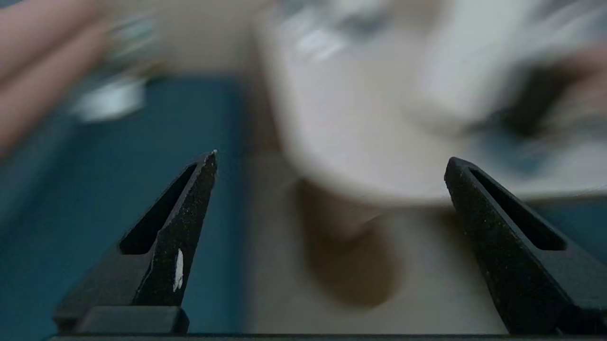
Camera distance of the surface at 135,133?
95.8cm
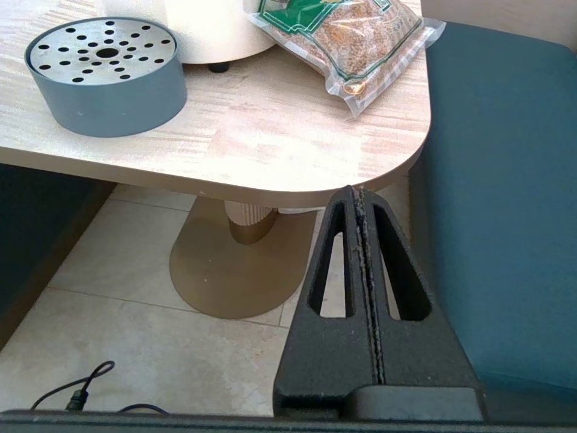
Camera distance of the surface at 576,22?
107.8cm
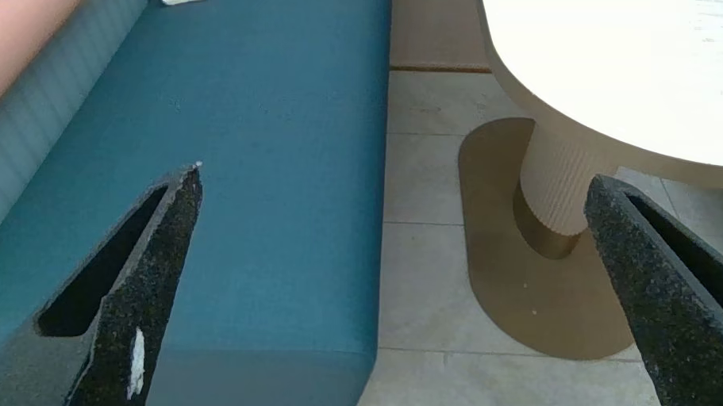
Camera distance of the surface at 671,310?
9.5cm
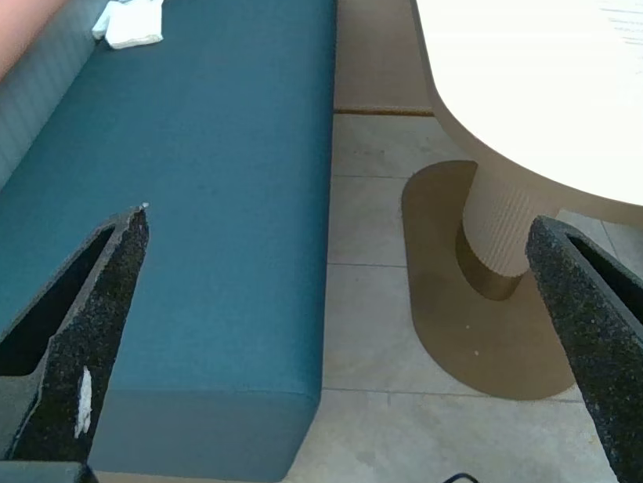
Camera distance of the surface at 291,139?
82.8cm
